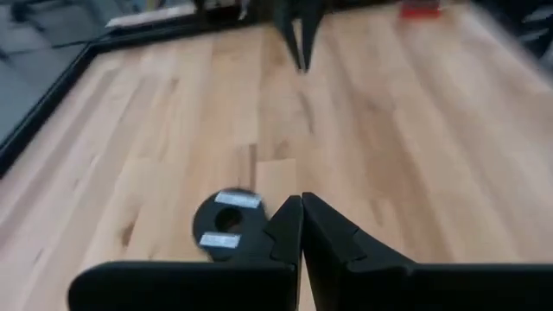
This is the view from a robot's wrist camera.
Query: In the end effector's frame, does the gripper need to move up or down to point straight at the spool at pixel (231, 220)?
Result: It's down.
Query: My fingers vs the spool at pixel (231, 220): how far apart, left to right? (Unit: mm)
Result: Something like 55 mm to the left.
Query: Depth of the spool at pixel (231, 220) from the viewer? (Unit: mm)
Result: About 263 mm.
